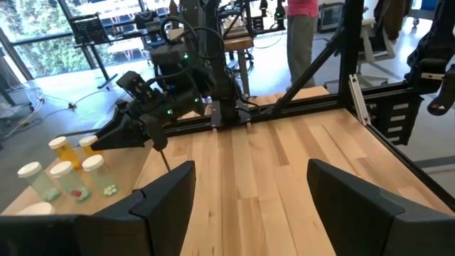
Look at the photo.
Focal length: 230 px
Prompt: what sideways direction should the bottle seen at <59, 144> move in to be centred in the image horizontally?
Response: right

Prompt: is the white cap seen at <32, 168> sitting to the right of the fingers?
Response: No

